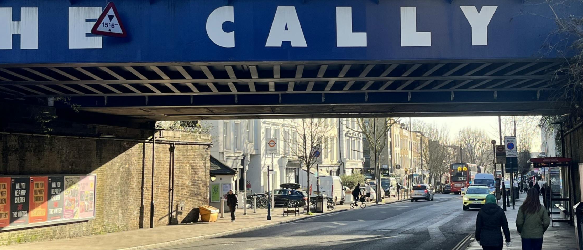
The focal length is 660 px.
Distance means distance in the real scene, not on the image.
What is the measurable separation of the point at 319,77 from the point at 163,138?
13.3 meters

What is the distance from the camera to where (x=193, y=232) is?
1005 inches

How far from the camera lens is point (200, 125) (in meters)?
36.9

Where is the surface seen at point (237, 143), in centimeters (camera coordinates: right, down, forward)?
(-421, 142, 5116)

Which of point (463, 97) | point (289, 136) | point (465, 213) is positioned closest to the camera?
point (463, 97)

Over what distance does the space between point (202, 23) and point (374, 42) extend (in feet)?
12.1

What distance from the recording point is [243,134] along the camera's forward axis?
51904 mm

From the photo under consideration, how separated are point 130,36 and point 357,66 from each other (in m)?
5.79

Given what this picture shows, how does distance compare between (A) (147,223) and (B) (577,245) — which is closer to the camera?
(B) (577,245)

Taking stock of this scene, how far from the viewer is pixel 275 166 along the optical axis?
58.5 meters

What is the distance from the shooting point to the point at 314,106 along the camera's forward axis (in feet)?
71.3

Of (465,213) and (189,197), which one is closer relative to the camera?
(189,197)

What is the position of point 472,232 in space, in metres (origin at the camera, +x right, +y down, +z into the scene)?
(6.62, 3.97, 24.90)

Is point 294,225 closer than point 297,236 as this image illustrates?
No

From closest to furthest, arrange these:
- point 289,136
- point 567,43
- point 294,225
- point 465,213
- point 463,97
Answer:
point 567,43 < point 463,97 < point 294,225 < point 465,213 < point 289,136

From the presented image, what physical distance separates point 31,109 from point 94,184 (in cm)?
466

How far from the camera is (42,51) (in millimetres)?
13419

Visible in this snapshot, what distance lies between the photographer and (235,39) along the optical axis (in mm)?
13908

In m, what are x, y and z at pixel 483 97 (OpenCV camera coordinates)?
(5.81, -0.84, 20.52)

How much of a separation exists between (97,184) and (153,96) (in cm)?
563

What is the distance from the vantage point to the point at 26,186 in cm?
2043

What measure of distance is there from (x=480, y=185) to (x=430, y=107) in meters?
26.5

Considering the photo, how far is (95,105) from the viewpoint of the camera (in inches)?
784
